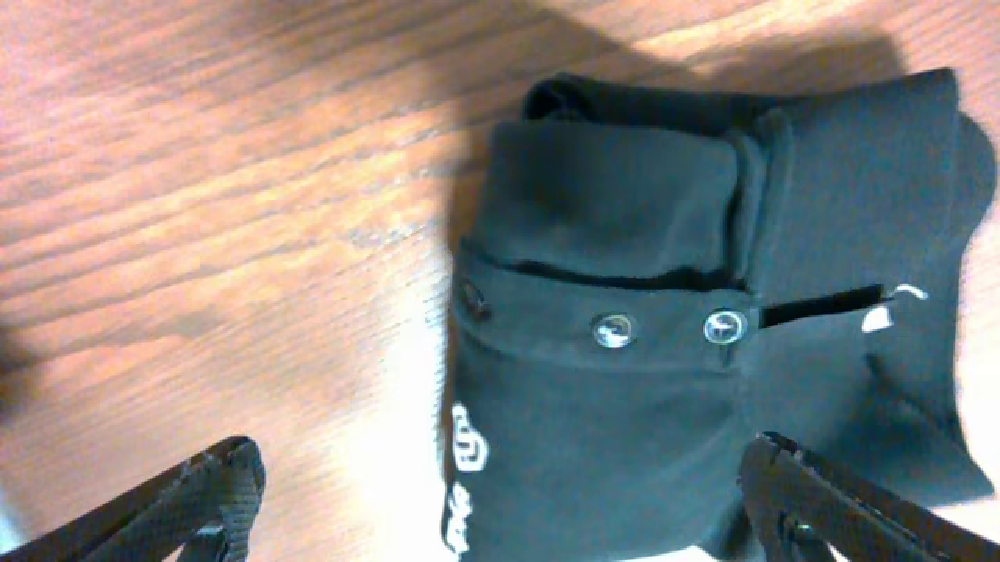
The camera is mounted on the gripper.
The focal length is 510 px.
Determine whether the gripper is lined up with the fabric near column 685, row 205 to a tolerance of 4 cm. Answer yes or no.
No.

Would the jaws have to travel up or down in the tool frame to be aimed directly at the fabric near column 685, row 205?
Up.

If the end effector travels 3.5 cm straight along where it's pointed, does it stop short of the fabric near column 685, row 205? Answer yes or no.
Yes.

